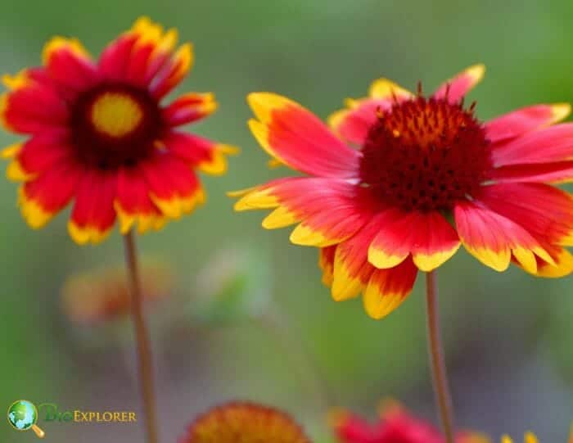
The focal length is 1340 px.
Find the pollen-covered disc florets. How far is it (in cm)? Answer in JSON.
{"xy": [426, 155], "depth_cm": 27.4}
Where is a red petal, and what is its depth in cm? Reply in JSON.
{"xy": [312, 209], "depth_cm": 26.0}
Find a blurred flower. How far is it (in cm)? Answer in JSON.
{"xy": [110, 292], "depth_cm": 42.0}
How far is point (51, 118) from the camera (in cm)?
30.5
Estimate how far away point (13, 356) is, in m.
0.545
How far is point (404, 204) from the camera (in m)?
0.271
